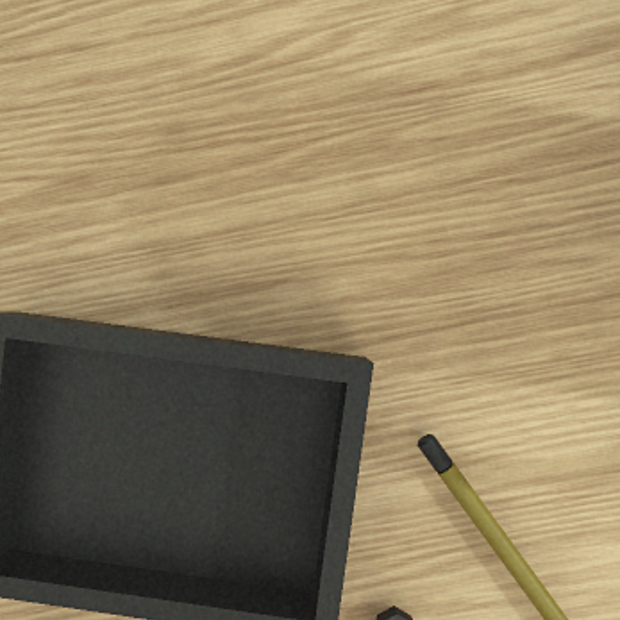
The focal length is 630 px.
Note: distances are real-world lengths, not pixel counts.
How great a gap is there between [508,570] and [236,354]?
0.129 metres

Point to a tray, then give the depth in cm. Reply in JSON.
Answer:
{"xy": [163, 476], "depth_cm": 22.6}

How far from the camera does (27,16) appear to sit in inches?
8.91

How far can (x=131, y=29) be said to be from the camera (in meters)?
0.228

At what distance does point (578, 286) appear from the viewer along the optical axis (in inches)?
9.19

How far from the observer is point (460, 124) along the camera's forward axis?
232mm

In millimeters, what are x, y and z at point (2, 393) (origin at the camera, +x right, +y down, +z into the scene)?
(-104, 29, 205)

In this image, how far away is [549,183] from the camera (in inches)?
9.16

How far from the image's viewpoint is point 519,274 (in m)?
0.233

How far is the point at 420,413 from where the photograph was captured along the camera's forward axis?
9.13 inches

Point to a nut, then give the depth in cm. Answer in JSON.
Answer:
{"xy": [397, 617], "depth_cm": 22.5}

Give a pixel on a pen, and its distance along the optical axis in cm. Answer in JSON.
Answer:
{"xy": [527, 579], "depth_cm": 22.6}

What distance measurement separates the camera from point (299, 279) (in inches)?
9.06

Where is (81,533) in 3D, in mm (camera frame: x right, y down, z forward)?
(-85, 83, 225)
